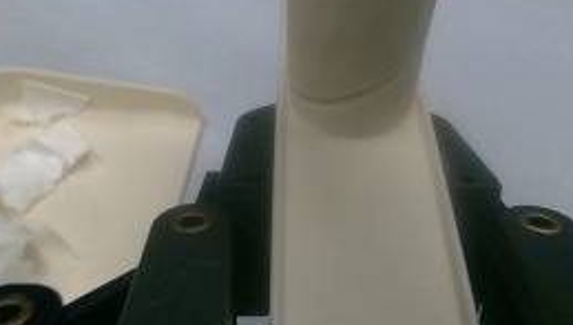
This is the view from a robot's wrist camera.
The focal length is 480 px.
In camera coordinates, the point at 348,259 has a depth of 7.4 cm.
The segment joining the point at 162,56 and the point at 394,138 has a length of 18.4 cm.
The distance separating the point at 211,18 and the point at 120,224 is roughly 13.6 cm.
Along the camera's viewing axis, the point at 202,279 is 6.2 cm out.
The range from the camera to the point at 120,224 is 18.0 cm.
